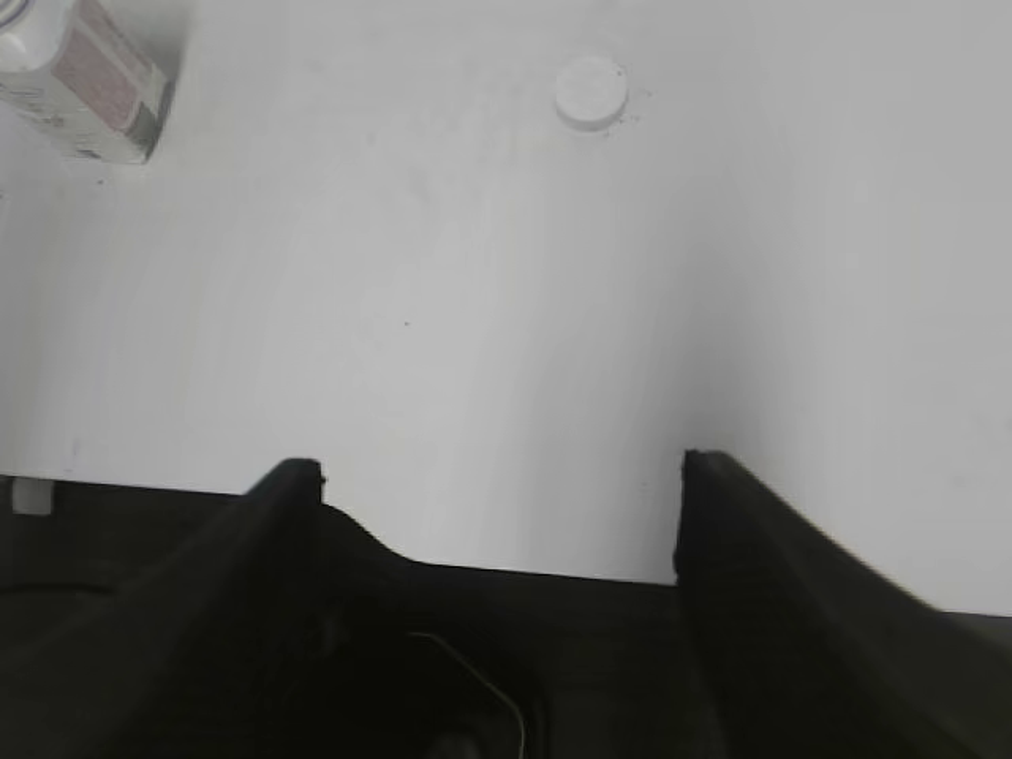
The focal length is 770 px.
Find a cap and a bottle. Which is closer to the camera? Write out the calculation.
Cap: pixel (590, 89), depth ≈ 42.1 cm
Bottle: pixel (87, 76), depth ≈ 37.4 cm
Compare the depths: 37.4 < 42.1
Closer to the camera: bottle
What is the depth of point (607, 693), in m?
0.36
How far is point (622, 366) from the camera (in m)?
0.39
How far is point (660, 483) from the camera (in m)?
0.37
